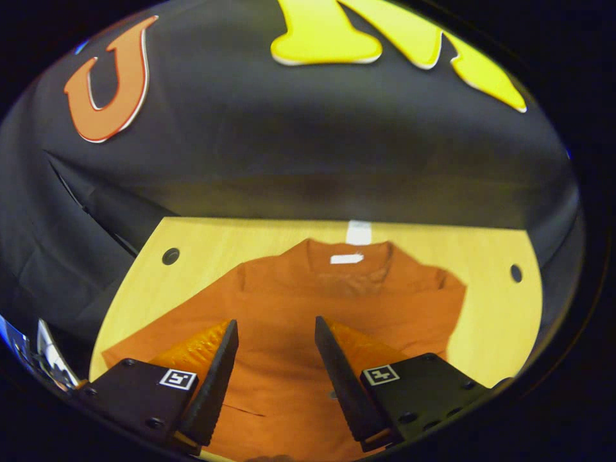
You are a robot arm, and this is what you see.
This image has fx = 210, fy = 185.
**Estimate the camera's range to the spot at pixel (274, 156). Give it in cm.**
28.4 centimeters.

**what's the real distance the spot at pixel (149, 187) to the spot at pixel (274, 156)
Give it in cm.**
31.0 centimeters.

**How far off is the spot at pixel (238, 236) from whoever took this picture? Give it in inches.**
17.9 inches.

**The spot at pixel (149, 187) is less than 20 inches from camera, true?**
Yes.

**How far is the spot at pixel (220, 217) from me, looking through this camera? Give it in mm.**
489 millimeters.

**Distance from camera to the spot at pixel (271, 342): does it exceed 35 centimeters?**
No.

